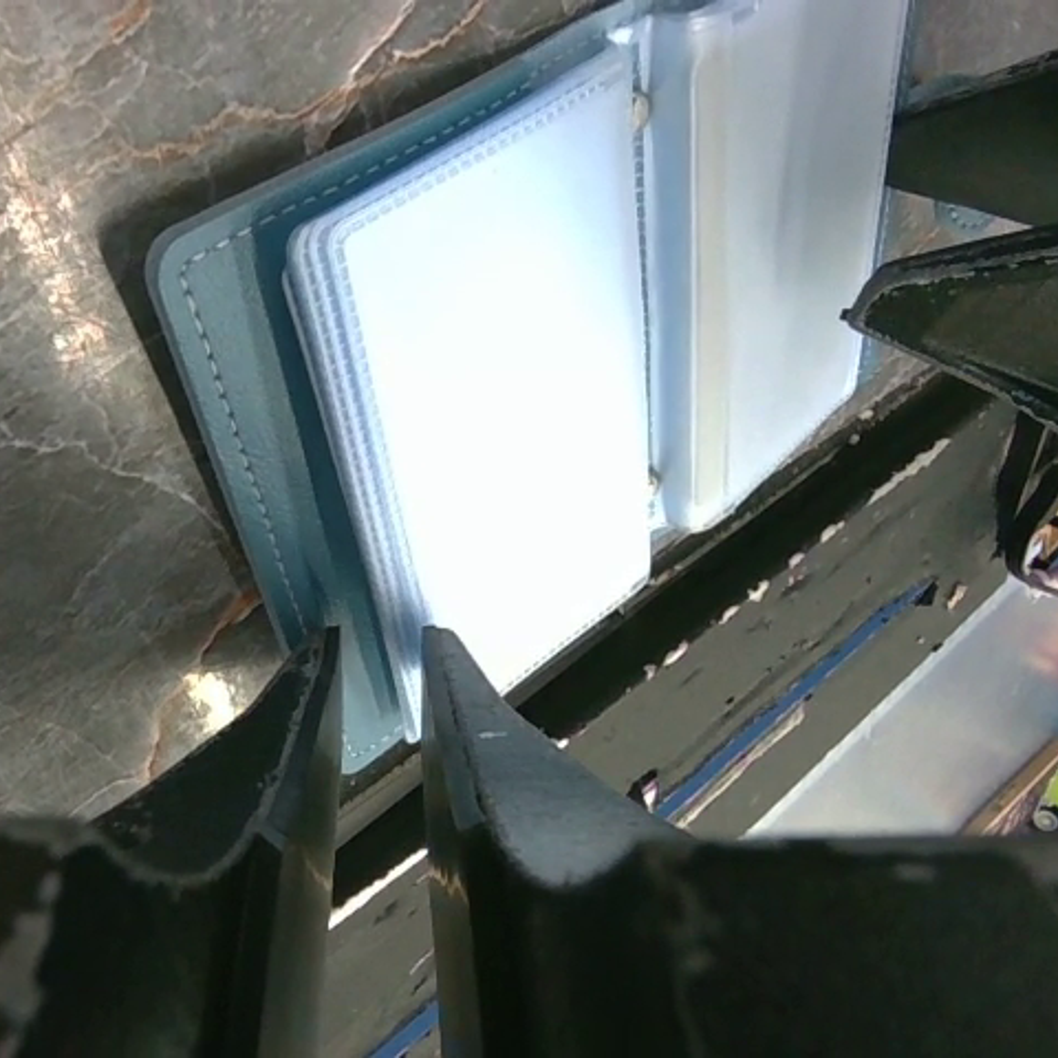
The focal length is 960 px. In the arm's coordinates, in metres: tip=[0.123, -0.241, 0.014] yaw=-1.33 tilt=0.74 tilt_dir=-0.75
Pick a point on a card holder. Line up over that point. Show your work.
Card holder: pixel (501, 375)
Where the gripper would land: (379, 650)
Gap right in the picture ≈ 0.020 m
Gap up in the picture ≈ 0.041 m
Picture right, in the arm's axes = (cos(yaw), sin(yaw)) = (cos(-1.33), sin(-1.33)) = (0.238, -0.971)
Picture up, in the arm's axes = (-sin(yaw), cos(yaw)) = (0.971, 0.238)
Move = gap right × picture right + gap up × picture up = 0.020 × (0.238, -0.971) + 0.041 × (0.971, 0.238) = (0.045, -0.010) m
Goal = tip + move = (0.123, -0.241) + (0.045, -0.010) = (0.168, -0.251) m
Length of the move = √(0.045² + (-0.010)²) = 0.046 m
Lined up before moving (within 0.02 m)? 0.046 ≥ 0.02, so no
